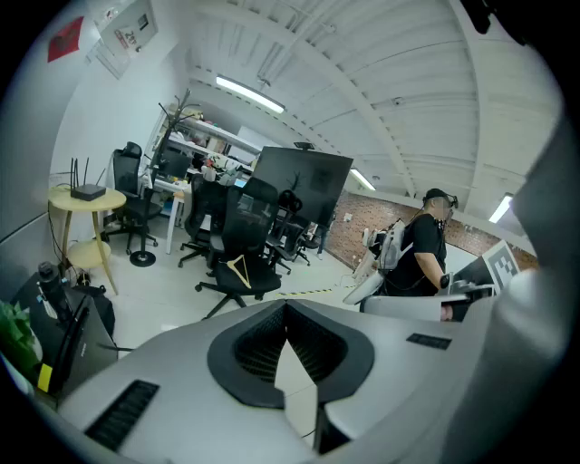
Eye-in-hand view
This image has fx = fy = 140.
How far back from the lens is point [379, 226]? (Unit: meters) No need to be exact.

3.79 m

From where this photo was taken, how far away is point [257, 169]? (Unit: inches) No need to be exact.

69 in

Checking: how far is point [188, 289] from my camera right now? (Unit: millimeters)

1084 mm

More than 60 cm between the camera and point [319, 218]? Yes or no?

Yes

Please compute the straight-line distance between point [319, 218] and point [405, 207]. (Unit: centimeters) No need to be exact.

387 cm

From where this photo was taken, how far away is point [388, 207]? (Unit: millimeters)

3703 mm

